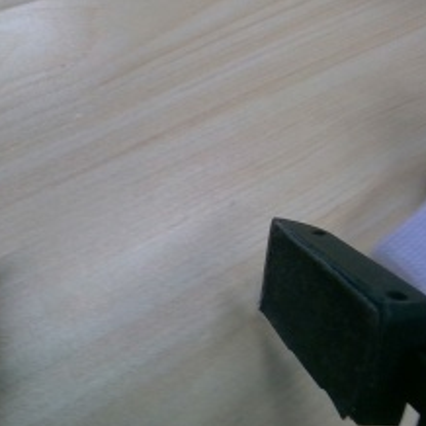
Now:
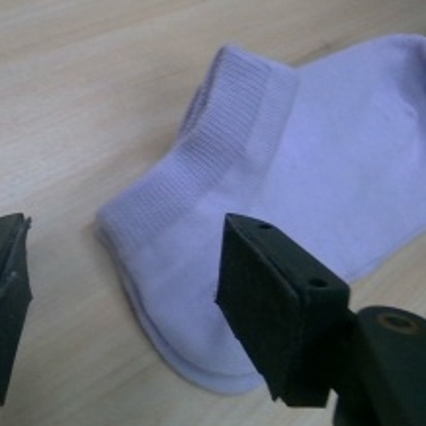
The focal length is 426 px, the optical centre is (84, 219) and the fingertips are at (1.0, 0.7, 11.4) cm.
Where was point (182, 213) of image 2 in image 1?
out of view
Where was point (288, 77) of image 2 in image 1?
out of view
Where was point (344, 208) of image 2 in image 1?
out of view
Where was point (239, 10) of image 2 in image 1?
out of view
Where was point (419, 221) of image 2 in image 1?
out of view
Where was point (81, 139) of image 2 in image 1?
[325, 177]
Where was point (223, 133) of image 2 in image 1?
out of view
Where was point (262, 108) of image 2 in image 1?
out of view
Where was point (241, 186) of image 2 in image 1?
out of view
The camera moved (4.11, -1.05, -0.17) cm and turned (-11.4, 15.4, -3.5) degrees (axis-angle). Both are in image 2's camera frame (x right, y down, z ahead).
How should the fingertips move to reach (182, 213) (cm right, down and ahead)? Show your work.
Match in image 1: out of view, so can't triangulate
Depth ≈ 13.9 cm
Right of the camera = (x - centre x) · depth / focal length = (182 - 84) · 13.9 / 426 = 3.2 cm
Down from the camera = (y - centre y) · depth / focal length = (213 - 219) · 13.9 / 426 = -0.2 cm
Offset = (right, down, depth) - fingertips = (3.2, -0.2, 13.9) - (1.0, 0.7, 11.4) = (2.2, -0.9, 2.5) cm
Between the fingers? no
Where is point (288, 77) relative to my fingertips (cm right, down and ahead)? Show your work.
Match in image 1: out of view, so can't triangulate
Depth ≈ 14.0 cm
Right of the camera = (x - centre x) · depth / focal length = (288 - 84) · 14.0 / 426 = 6.7 cm
Down from the camera = (y - centre y) · depth / focal length = (77 - 219) · 14.0 / 426 = -4.7 cm
Offset = (right, down, depth) - fingertips = (6.7, -4.7, 14.0) - (1.0, 0.7, 11.4) = (5.7, -5.4, 2.6) cm
Between the fingers? no
